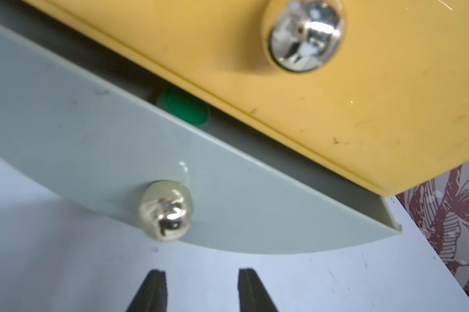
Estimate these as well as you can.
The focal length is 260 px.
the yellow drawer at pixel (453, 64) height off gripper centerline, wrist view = 70 mm up
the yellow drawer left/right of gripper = right
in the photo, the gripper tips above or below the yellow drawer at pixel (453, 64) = below
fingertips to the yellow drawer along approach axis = 13 mm
